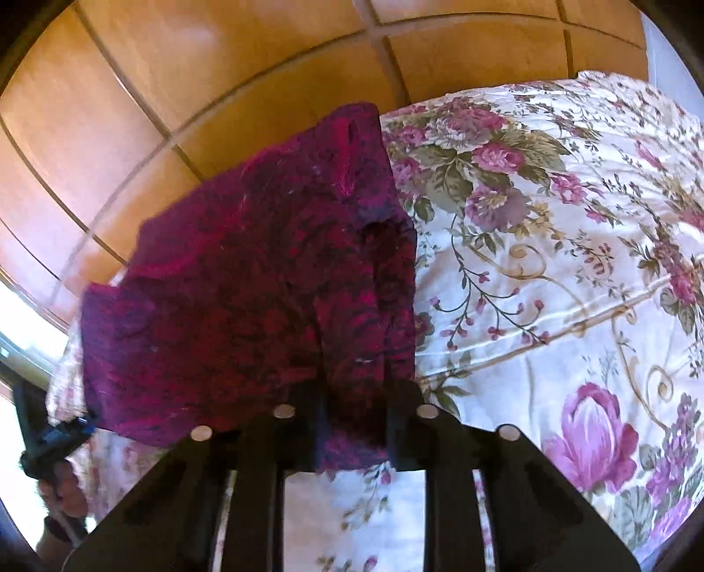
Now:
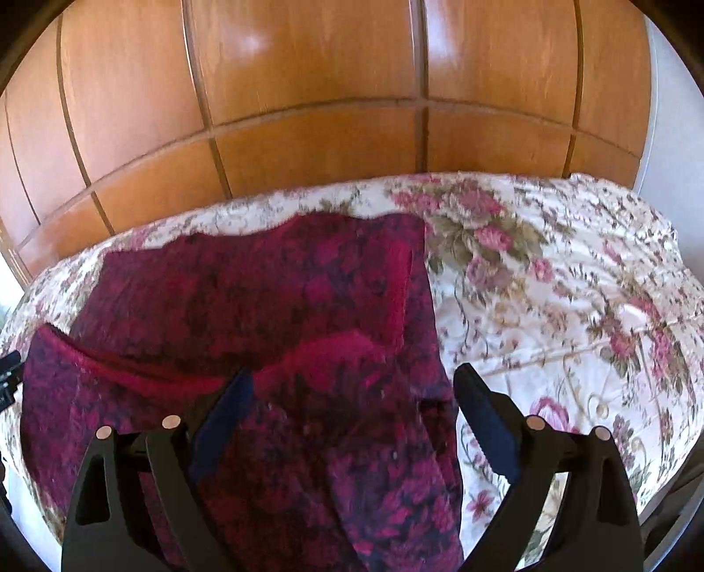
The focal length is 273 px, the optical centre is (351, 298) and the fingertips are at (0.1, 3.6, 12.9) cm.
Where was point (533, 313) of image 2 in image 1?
[564, 252]
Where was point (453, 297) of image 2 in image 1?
[450, 247]
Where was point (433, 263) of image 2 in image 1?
[420, 208]
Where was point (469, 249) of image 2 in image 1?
[467, 178]
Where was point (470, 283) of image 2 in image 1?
[471, 223]
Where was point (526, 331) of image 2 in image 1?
[555, 283]
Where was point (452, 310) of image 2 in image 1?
[448, 268]
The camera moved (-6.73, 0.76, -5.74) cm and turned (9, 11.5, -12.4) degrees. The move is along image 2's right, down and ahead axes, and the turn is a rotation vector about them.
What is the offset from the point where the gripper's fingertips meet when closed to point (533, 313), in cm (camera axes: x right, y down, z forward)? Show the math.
Match in image 1: (564, 252)
Lens distortion: noticeable, but triangulation still works here
Corrected for the turn = (564, 252) rotated by (-9, -11.5, 12.4) degrees = (487, 334)
Disparity in x = 487 − 533 = -46 px
Pixels from centre = 487 − 351 = 136 px
Depth = (focal length × move right − pixels from centre × move ahead) ÷ disparity = (273 × (-6.73) − 136 × (-5.74)) ÷ (-46) = (-1837.29 − (-780.64)) ÷ (-46) = -1056.65 ÷ (-46) = 23.0 cm
Right of the camera ≈ 18.4 cm
Down from the camera ≈ 1.5 cm
Offset = (right, down, depth) − fingertips = (18.4, 1.5, 23.0) − (0.1, 3.6, 12.9) = (18.3, -2.1, 10.1) cm
If I closed now, would that point be between the fingertips? no
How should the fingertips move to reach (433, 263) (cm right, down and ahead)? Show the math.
Match in image 1: (420, 208)
Lens distortion: small
Corrected for the turn = (420, 208) rotated by (-9, -11.5, 12.4) degrees = (375, 265)
Disparity in x = 375 − 433 = -58 px
Pixels from centre = 375 − 351 = 24 px
Depth = (focal length × move right − pixels from centre × move ahead) ÷ disparity = (273 × (-6.73) − 24 × (-5.74)) ÷ (-58) = (-1837.29 − (-137.76)) ÷ (-58) = -1699.53 ÷ (-58) = 29.3 cm
Right of the camera ≈ 9.1 cm
Down from the camera ≈ -3.9 cm
Offset = (right, down, depth) − fingertips = (9.1, -3.9, 29.3) − (0.1, 3.6, 12.9) = (9.0, -7.5, 16.4) cm
If I closed now, would that point be between the fingertips? no
